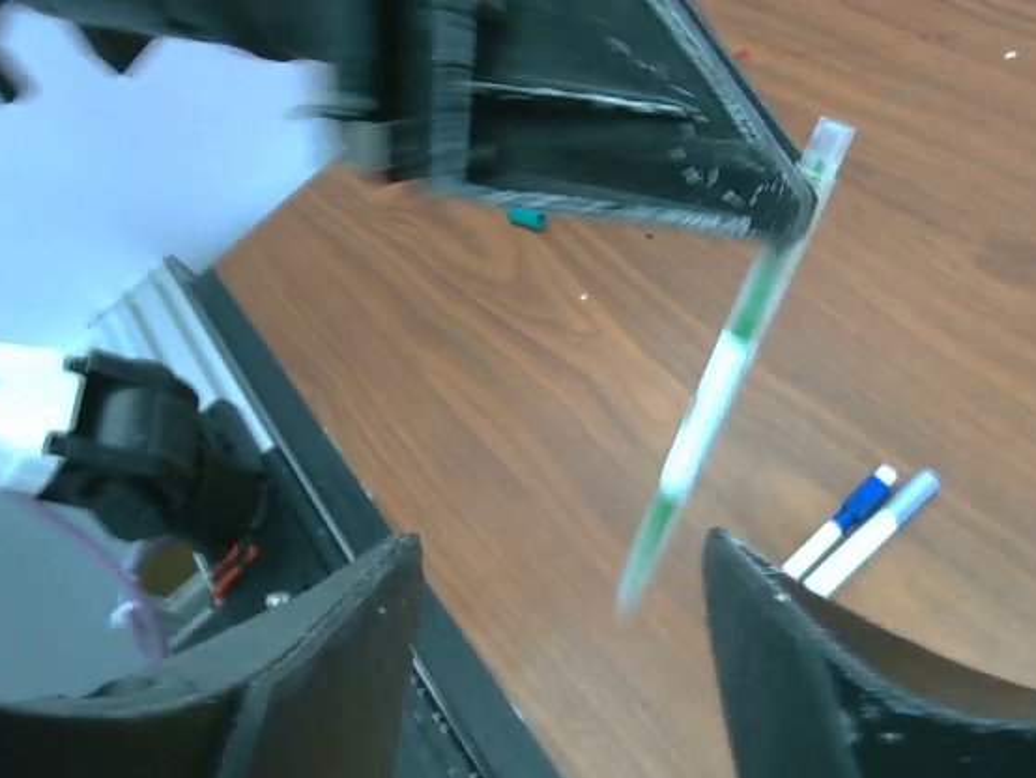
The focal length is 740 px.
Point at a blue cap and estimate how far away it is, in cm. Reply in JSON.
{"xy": [919, 490], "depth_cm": 36.3}
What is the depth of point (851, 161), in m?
0.466
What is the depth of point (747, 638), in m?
0.115
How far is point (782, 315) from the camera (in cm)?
43.7
